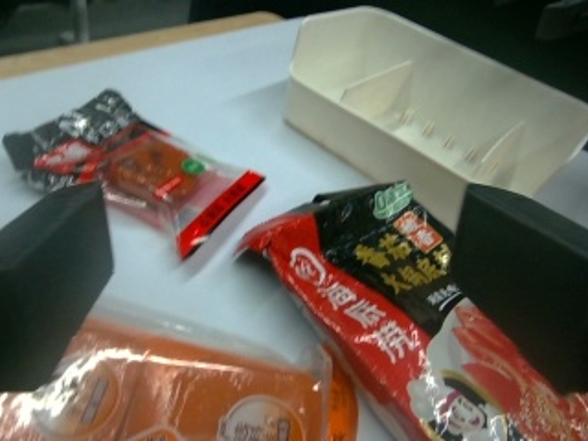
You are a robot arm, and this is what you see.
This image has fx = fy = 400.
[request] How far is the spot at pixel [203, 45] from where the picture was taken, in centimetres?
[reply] about 48.4 centimetres
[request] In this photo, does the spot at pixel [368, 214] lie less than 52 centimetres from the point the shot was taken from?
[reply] yes
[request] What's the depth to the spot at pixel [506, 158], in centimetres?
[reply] about 40.6 centimetres
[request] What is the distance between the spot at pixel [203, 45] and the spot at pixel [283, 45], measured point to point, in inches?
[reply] about 4.8 inches
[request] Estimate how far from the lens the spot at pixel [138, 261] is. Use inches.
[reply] about 9.2 inches
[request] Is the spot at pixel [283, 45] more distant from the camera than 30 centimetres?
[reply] yes
